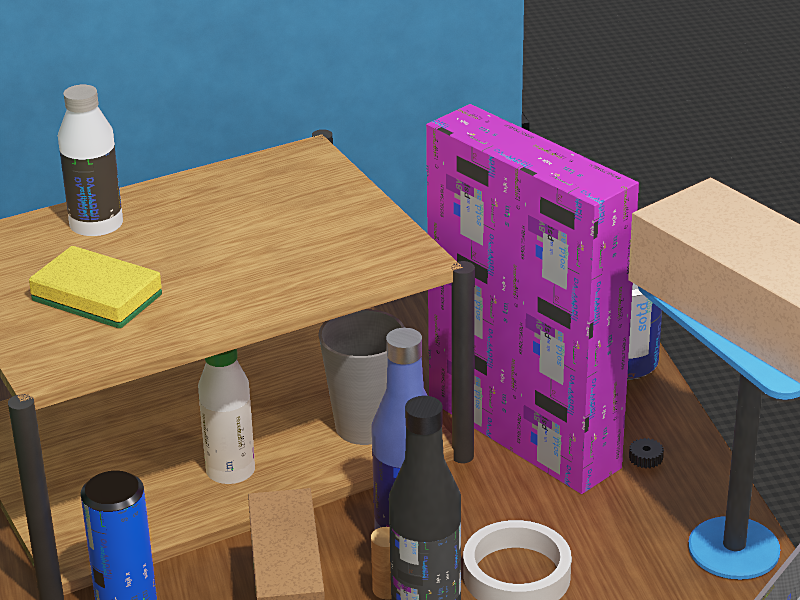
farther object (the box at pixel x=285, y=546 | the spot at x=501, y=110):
the spot at x=501, y=110
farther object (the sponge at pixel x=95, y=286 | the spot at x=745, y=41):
the spot at x=745, y=41
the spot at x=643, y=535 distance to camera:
1.74 meters
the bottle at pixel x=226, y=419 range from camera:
1.75 meters
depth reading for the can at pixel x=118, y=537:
1.59 meters
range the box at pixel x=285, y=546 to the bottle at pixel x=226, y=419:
0.20 meters
